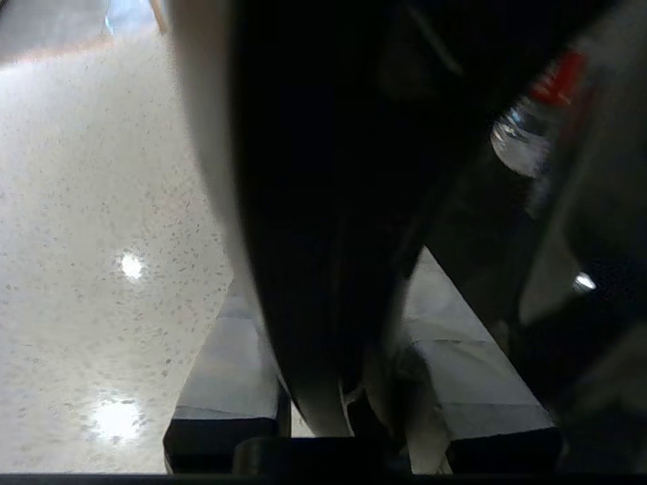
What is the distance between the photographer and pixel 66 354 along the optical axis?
269 millimetres

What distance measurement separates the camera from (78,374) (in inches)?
10.27

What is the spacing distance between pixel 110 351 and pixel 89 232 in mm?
108

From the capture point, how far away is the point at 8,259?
1.048ft

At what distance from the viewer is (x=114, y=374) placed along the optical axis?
25.9 centimetres

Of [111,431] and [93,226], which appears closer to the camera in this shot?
[111,431]

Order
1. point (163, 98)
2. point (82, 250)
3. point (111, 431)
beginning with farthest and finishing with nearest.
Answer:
point (163, 98) → point (82, 250) → point (111, 431)

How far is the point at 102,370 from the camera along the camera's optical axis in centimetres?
26.1

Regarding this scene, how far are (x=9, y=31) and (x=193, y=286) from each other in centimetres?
254.5

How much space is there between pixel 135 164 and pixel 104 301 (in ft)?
0.43

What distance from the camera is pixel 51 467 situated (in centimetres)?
23.6

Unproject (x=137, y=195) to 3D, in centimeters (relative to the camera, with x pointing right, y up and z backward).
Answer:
(-15.1, 3.8, -34.3)

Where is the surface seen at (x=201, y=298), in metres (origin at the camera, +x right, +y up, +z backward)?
(-0.081, -0.037, -0.283)

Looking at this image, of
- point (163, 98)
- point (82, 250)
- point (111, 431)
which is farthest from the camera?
point (163, 98)

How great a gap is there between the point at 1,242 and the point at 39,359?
123mm

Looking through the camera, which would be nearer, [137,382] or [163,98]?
[137,382]

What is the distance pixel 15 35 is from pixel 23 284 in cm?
239.8

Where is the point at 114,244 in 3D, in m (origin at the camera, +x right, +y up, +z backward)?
(-0.158, -0.002, -0.316)

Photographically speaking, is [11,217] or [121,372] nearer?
[121,372]

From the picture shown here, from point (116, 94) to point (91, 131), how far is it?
52 millimetres

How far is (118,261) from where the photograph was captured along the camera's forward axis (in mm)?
308

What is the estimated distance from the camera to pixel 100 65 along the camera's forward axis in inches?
18.11

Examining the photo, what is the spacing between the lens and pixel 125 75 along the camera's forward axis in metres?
0.44
